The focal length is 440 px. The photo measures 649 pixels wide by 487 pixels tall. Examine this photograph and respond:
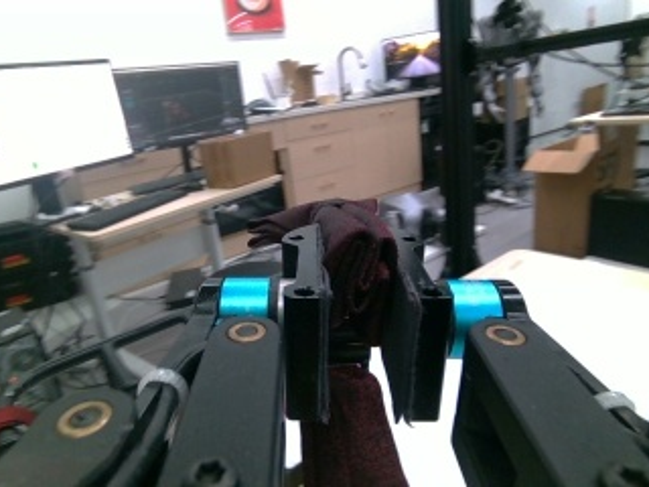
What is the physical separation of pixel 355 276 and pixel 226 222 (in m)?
2.794

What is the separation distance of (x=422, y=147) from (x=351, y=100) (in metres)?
0.772

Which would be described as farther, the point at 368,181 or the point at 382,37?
the point at 382,37

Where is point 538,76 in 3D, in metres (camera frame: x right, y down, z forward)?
(1.680, -1.317, 3.514)

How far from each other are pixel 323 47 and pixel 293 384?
3.766 meters

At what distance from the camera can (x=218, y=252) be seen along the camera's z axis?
2.008 meters

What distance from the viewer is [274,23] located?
319.3 centimetres

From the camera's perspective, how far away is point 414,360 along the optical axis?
87mm

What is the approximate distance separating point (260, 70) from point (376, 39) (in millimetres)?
1199

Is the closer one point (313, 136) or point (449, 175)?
point (449, 175)

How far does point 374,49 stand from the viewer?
150.17 inches

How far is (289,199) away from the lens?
303.8 centimetres

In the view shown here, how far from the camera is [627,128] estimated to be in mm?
2147

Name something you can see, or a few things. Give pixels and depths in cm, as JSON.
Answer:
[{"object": "dark red cloth", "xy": [353, 274], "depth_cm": 10.7}]

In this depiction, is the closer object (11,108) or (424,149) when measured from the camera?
(11,108)

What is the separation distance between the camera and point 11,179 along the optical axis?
4.378ft

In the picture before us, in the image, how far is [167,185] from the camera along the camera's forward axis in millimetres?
1759

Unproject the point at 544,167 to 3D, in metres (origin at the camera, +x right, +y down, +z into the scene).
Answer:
(1.052, -0.364, 2.145)
